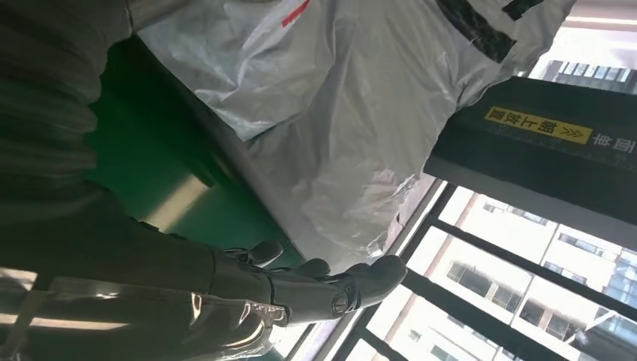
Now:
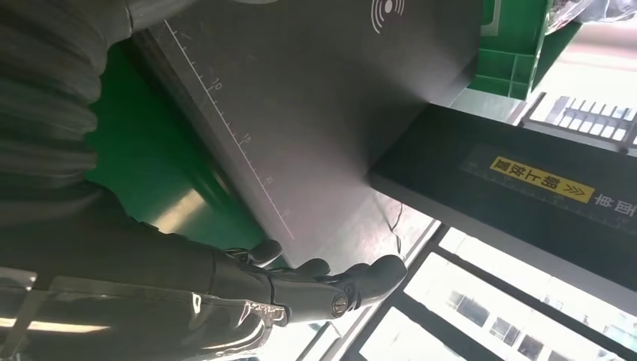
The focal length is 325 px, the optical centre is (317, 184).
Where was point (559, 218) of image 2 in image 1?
[557, 161]
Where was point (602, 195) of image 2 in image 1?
[600, 135]
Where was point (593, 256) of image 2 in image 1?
[594, 195]
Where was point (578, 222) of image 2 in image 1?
[577, 163]
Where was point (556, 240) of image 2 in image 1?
[555, 183]
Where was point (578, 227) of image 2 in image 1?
[577, 168]
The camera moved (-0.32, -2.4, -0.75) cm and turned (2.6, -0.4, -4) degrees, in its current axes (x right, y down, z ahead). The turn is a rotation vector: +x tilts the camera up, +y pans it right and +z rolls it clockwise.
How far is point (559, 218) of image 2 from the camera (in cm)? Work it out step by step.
Match in image 1: (557, 161)
Lens distortion: small
Corrected for the turn = (557, 161) rotated by (-2.6, 0.4, 4) degrees = (561, 193)
Disparity in y = 193 − 218 = -25 px
Pixels from centre = 193 − 184 = 9 px
Depth = (focal length × move down − pixels from centre × move ahead) ÷ disparity = (325 × (-2.4) − 9 × (-0.75)) ÷ (-25) = (-780 − (-6.75)) ÷ (-25) = -773.25 ÷ (-25) = 30.9 cm
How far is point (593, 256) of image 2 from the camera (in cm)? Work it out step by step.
Match in image 1: (594, 195)
Lens distortion: small
Corrected for the turn = (594, 195) rotated by (-2.6, 0.4, 4) degrees = (597, 229)
Disparity in y = 229 − 256 = -27 px
Pixels from centre = 229 − 184 = 45 px
Depth = (focal length × move down − pixels from centre × move ahead) ÷ disparity = (325 × (-2.4) − 45 × (-0.75)) ÷ (-27) = (-780 − (-33.75)) ÷ (-27) = -746.25 ÷ (-27) = 27.6 cm
